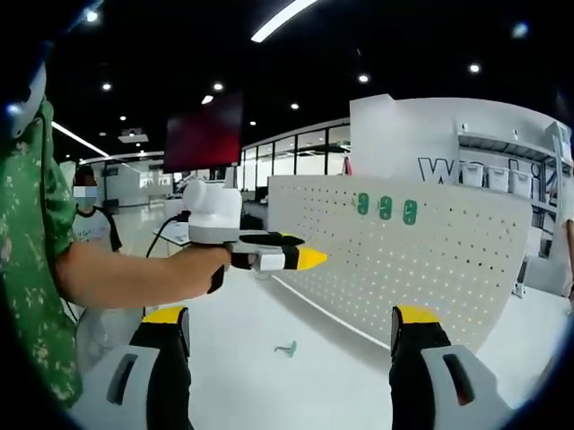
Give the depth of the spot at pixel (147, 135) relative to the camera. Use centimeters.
372.5cm
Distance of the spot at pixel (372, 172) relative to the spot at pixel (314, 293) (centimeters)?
257.1cm
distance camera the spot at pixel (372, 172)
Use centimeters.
260.0cm
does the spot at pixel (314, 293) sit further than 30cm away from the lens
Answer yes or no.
Yes
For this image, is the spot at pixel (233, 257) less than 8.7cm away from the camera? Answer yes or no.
No
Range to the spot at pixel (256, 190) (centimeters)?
311.9cm
